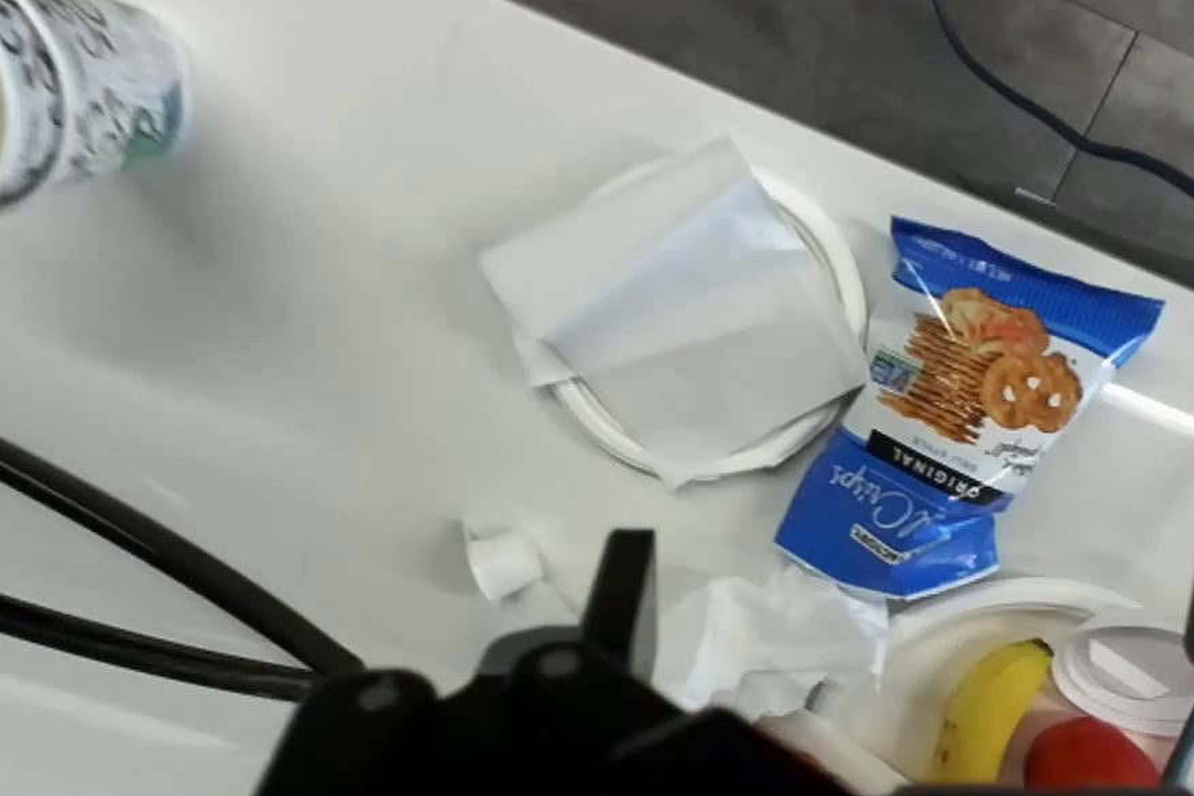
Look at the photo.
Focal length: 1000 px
The breadth of the white napkin at pixel <689, 319> is about 13.3 centimeters.
In the real scene, the white plate at pixel <843, 255> and the larger plate at pixel <1016, 595> are separated by 19.3 centimeters, point to point.
Measured point to point, the white napkin at pixel <689, 319> and the blue packet at pixel <955, 399> are 12.5 centimeters apart.
